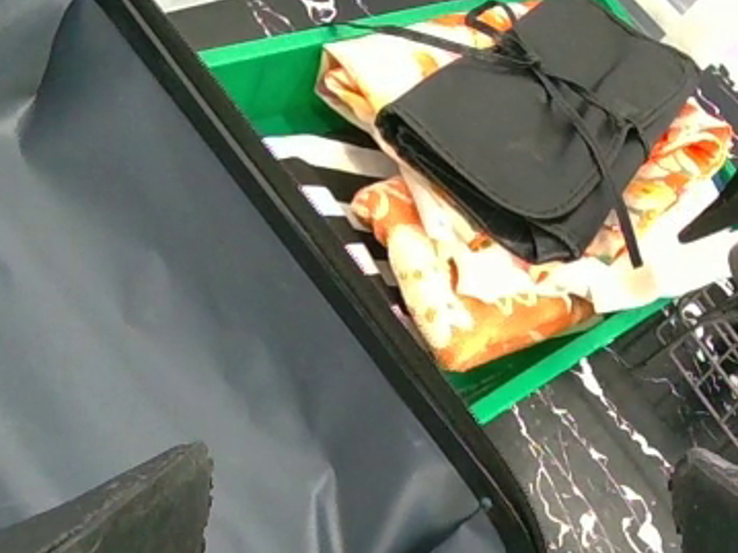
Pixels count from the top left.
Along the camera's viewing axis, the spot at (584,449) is 49.6 centimeters out.
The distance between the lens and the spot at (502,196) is 39.9 centimeters.
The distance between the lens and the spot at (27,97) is 43.0 centimeters.
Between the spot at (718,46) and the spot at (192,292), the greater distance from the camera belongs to the spot at (718,46).
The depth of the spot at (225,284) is 39.6 centimeters.
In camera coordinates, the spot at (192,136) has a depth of 37.2 centimeters.
